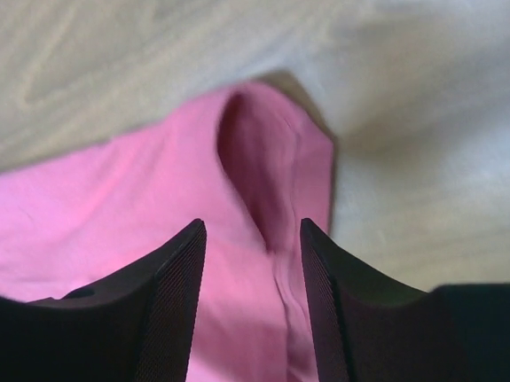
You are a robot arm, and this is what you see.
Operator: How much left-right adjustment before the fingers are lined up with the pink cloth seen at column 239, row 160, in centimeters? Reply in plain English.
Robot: With respect to the gripper tips, the lateral displacement of the pink cloth is 0.8 centimetres to the left.
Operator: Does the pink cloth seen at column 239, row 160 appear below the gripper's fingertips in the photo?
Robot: No.
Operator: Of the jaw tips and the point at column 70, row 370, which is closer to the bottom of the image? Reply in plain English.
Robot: The point at column 70, row 370 is closer to the bottom edge than the jaw tips.
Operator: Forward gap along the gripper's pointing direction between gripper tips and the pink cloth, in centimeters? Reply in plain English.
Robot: Only counting the approach direction, the pink cloth is forward of the fingertip plane by 5.5 centimetres.
